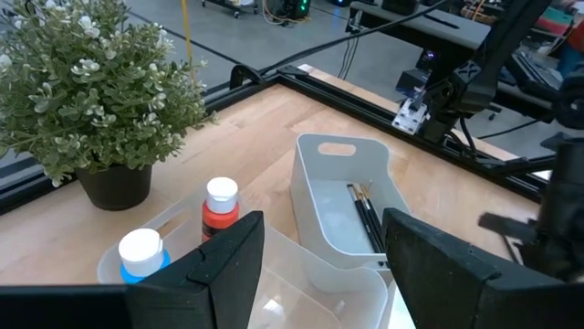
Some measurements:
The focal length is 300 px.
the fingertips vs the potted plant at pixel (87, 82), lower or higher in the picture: Lower.
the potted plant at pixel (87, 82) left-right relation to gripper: Left.
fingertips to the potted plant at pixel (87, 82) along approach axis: 5 in.
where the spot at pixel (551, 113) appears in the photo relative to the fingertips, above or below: Above.
